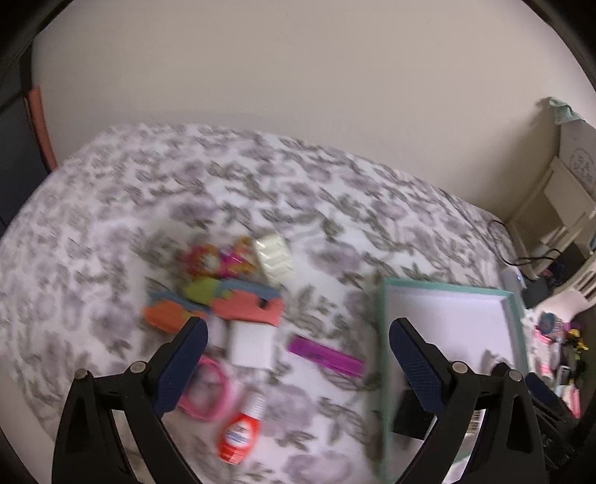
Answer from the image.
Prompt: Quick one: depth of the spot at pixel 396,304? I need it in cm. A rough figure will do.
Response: 26 centimeters

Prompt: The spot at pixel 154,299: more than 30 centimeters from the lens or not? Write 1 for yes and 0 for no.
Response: 0

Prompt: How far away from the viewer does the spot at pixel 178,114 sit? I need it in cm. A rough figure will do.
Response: 47 centimeters

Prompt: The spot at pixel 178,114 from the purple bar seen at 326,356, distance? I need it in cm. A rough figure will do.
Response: 65 centimeters

